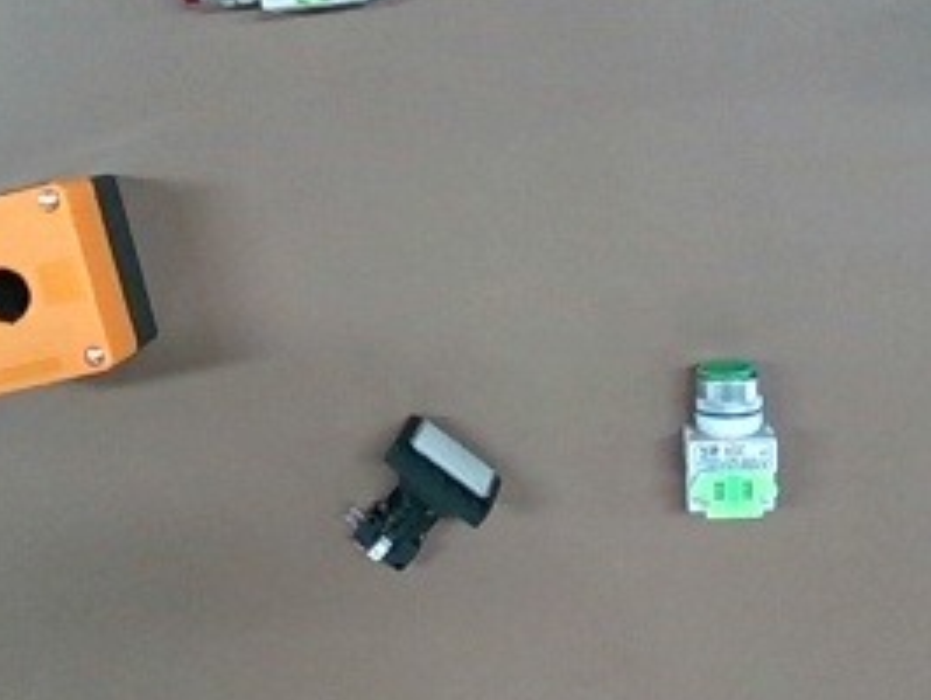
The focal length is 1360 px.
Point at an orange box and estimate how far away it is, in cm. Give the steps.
Position in the image: (22, 278)
Endpoints: (5, 193), (51, 380)
Size in the image = √((51 - 5)² + (380 - 193)²) = 193 px
Actual size ≈ 7.5 cm
Depth = focal length · actual size / size in the image = 1360 · 7.5 / 193 = 52.8 cm
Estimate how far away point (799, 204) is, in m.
0.576
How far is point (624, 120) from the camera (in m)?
0.574
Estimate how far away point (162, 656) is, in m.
0.625
